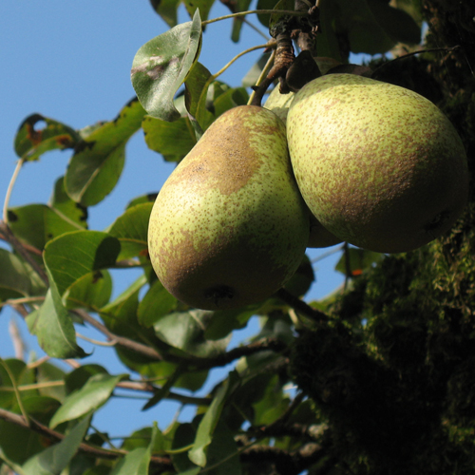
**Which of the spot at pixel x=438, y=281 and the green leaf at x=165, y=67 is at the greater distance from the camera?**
the spot at pixel x=438, y=281

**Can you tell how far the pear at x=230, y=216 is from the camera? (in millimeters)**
around 316 mm

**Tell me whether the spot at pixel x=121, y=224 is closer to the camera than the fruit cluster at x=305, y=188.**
nope

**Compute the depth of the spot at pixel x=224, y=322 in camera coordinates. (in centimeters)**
around 48.7 cm

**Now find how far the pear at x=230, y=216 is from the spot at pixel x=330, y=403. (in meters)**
around 0.148 m

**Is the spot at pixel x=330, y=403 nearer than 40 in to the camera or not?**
yep

